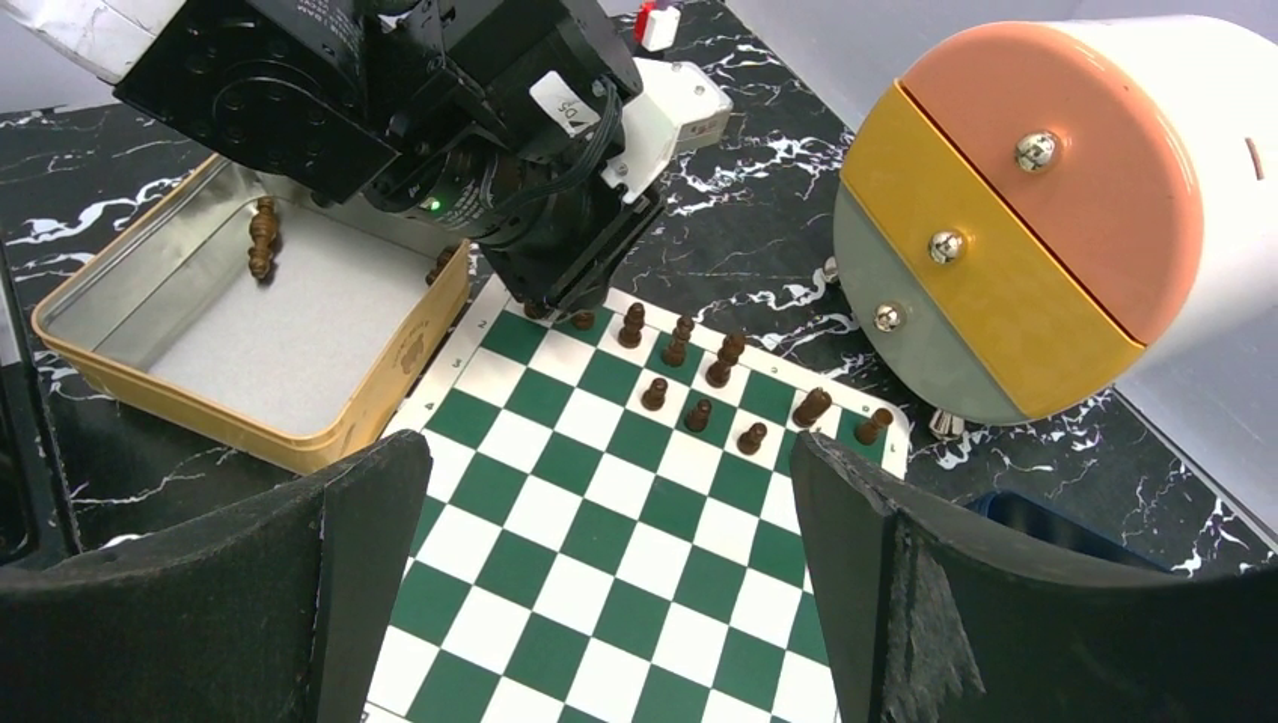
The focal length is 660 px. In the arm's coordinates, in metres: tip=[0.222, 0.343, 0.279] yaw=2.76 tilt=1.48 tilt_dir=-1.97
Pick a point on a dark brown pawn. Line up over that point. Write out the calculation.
Dark brown pawn: at (752, 437)
Spot straight below the gripper: (545, 664)
Gap right in the picture ~ 0.127 m
Gap up in the picture ~ 0.142 m
Picture right, in the arm's axes = (cos(yaw), sin(yaw)) = (cos(2.76), sin(2.76)) = (-0.928, 0.372)
Picture up, in the arm's axes = (-sin(yaw), cos(yaw)) = (-0.372, -0.928)
Move = gap right * picture right + gap up * picture up = 0.127 * (-0.928, 0.372) + 0.142 * (-0.372, -0.928) = (-0.171, -0.085) m
New position = tip + move = (0.222, 0.343) + (-0.171, -0.085) = (0.051, 0.258) m
Length of the move = sqrt((-0.171)**2 + (-0.085)**2) = 0.191 m
Lined up before moving (within 0.02 m)? 0.191 >= 0.02, so no
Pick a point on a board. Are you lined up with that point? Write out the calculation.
Board: at (605, 603)
Spot straight below the gripper: (545, 664)
Gap right in the picture ~ 0.032 m
Gap up in the picture ~ 0.034 m
Picture right, in the arm's axes = (cos(yaw), sin(yaw)) = (cos(2.76), sin(2.76)) = (-0.928, 0.372)
Picture up, in the arm's axes = (-sin(yaw), cos(yaw)) = (-0.372, -0.928)
Move = gap right * picture right + gap up * picture up = 0.032 * (-0.928, 0.372) + 0.034 * (-0.372, -0.928) = (-0.042, -0.020) m
New position = tip + move = (0.222, 0.343) + (-0.042, -0.020) = (0.180, 0.323) m
Length of the move = sqrt((-0.042)**2 + (-0.020)**2) = 0.047 m
Lined up (within 0.02 m)? 0.047 >= 0.02, so no
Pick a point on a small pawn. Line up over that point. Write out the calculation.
Small pawn: at (880, 420)
Spot straight below the gripper: (545, 664)
Gap right in the picture ~ 0.220 m
Gap up in the picture ~ 0.156 m
Picture right, in the arm's axes = (cos(yaw), sin(yaw)) = (cos(2.76), sin(2.76)) = (-0.928, 0.372)
Picture up, in the arm's axes = (-sin(yaw), cos(yaw)) = (-0.372, -0.928)
Move = gap right * picture right + gap up * picture up = 0.220 * (-0.928, 0.372) + 0.156 * (-0.372, -0.928) = (-0.262, -0.063) m
New position = tip + move = (0.222, 0.343) + (-0.262, -0.063) = (-0.040, 0.280) m
Length of the move = sqrt((-0.262)**2 + (-0.063)**2) = 0.269 m
Lined up before moving (within 0.02 m)? 0.269 >= 0.02, so no
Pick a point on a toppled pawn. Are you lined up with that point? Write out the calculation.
Toppled pawn: at (814, 405)
Spot straight below the gripper: (545, 664)
Gap right in the picture ~ 0.171 m
Gap up in the picture ~ 0.164 m
Picture right, in the arm's axes = (cos(yaw), sin(yaw)) = (cos(2.76), sin(2.76)) = (-0.928, 0.372)
Picture up, in the arm's axes = (-sin(yaw), cos(yaw)) = (-0.372, -0.928)
Move = gap right * picture right + gap up * picture up = 0.171 * (-0.928, 0.372) + 0.164 * (-0.372, -0.928) = (-0.220, -0.089) m
New position = tip + move = (0.222, 0.343) + (-0.220, -0.089) = (0.002, 0.254) m
Length of the move = sqrt((-0.220)**2 + (-0.089)**2) = 0.237 m
Lined up (within 0.02 m)? 0.237 >= 0.02, so no
